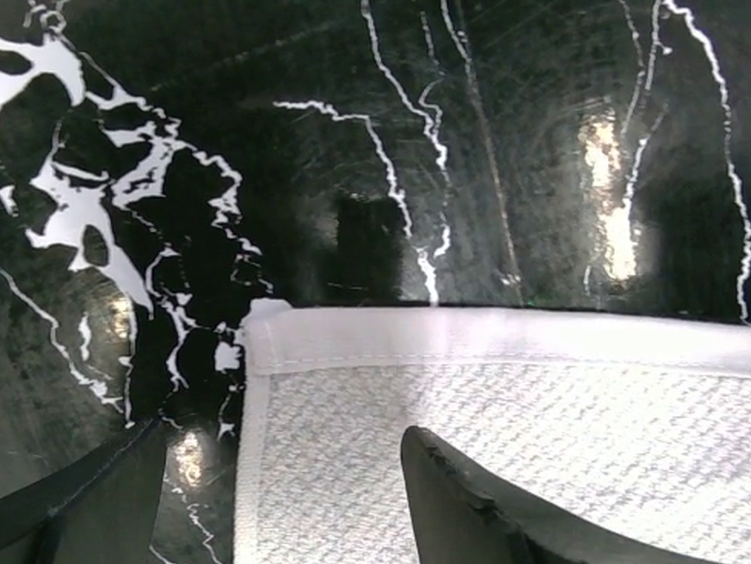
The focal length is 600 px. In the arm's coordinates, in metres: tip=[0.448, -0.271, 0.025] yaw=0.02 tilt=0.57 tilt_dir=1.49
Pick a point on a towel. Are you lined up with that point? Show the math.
Towel: pixel (635, 423)
Where the gripper would land: (281, 421)
Offset right in the picture ~ 0.097 m
Offset up in the picture ~ -0.001 m
Picture right, in the arm's axes = (cos(yaw), sin(yaw)) = (cos(0.02), sin(0.02)) = (1.000, 0.020)
Picture up, in the arm's axes = (-sin(yaw), cos(yaw)) = (-0.020, 1.000)
Move = offset right * picture right + offset up * picture up = 0.097 * (1.000, 0.020) + (-0.001) * (-0.020, 1.000) = (0.097, 0.001) m
Target = tip + move = (0.448, -0.271) + (0.097, 0.001) = (0.545, -0.270) m
Length of the move = sqrt(0.097**2 + 0.001**2) = 0.097 m
Lined up (within 0.02 m)? 0.097 >= 0.02, so no
